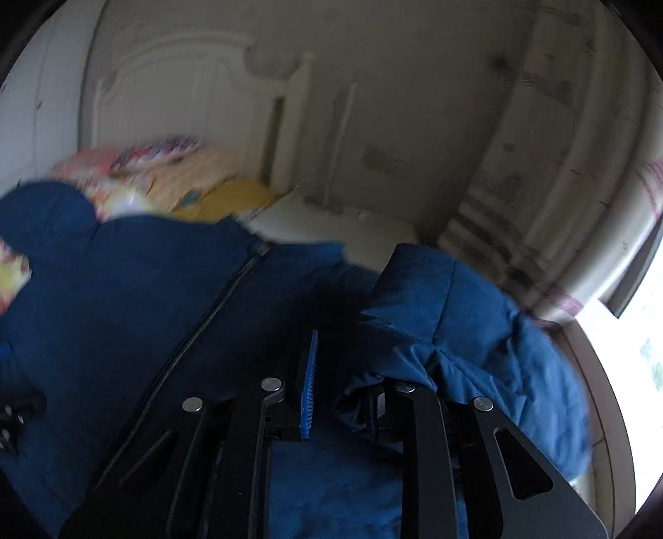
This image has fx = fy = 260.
Operator: Compute the depth of the sleeve located at (464,331) in camera coordinates.
Options: 6.4 centimeters | 24.9 centimeters | 12.6 centimeters
Robot: 12.6 centimeters
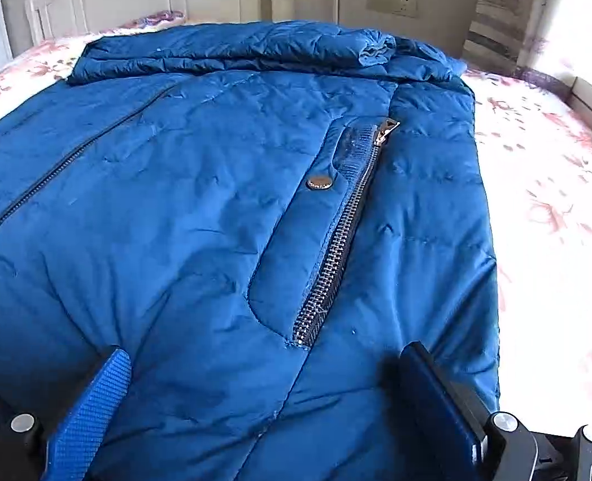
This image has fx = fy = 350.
Operator: Compute the depth of the spot at (510,295) in camera coordinates.
Options: 25.8 centimeters | 14.7 centimeters
Robot: 14.7 centimeters
